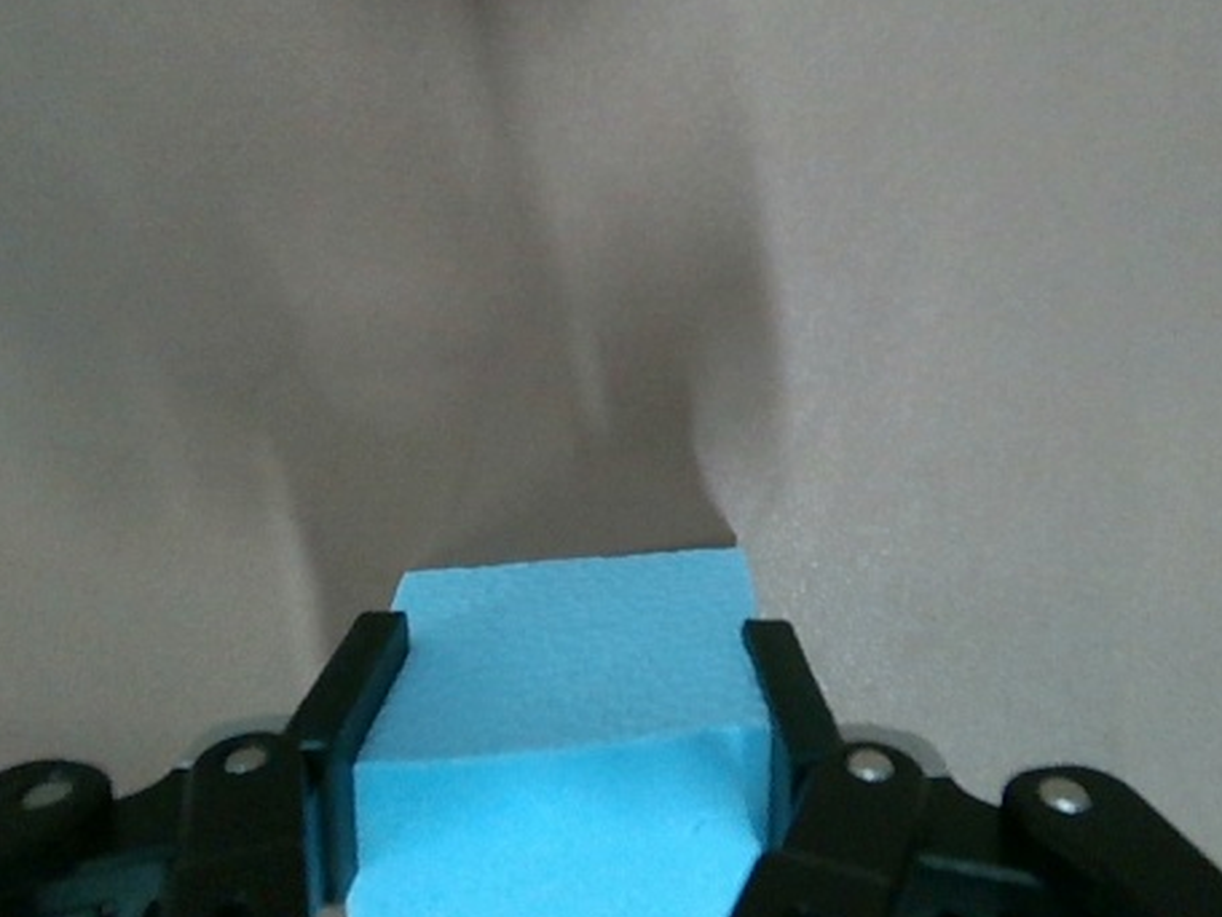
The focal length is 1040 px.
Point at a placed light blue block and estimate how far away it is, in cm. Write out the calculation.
Pixel: (564, 765)
Opposite edges: (365, 752), (767, 752)
Span in pixels = 767 - 365 = 402 px
Real span: about 5.1 cm
Depth = focal length * real span / span in pixels = 1040 * 5.1 / 402 = 13.2 cm
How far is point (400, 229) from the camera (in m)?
0.17
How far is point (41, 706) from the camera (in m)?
0.18
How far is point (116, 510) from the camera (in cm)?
17.5
